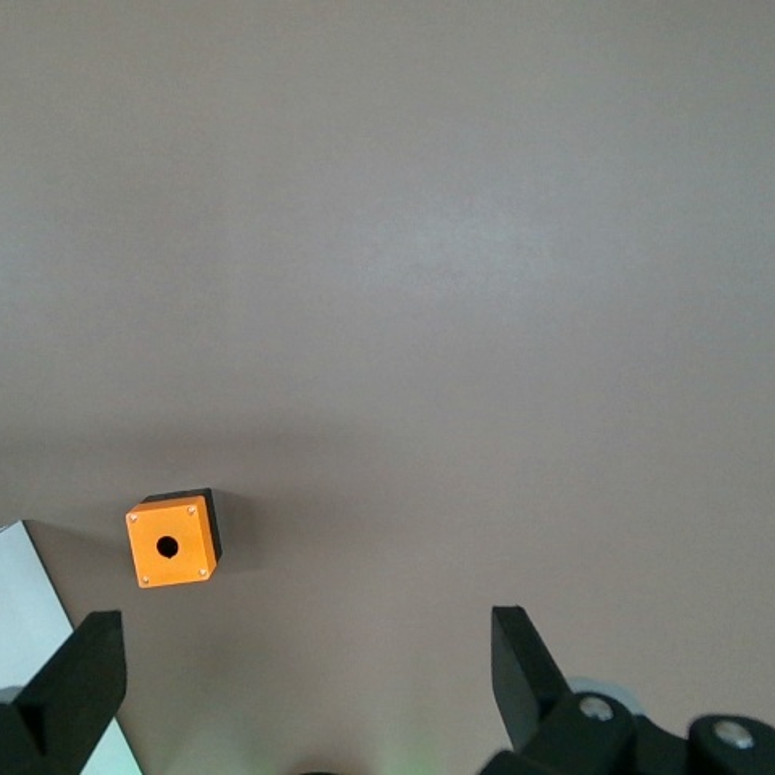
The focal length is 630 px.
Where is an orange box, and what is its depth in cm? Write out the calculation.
Pixel: (171, 528)
Edge pixels: (167, 494), (181, 582)
Size in pixels = √((181 - 167)² + (582 - 494)²) = 89 px
Actual size ≈ 8.7 cm
Distance from the camera = focal length · actual size / size in pixels = 630 · 8.7 / 89 = 61.6 cm
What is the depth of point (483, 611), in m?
0.68
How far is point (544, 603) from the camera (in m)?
0.67
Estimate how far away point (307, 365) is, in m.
0.65
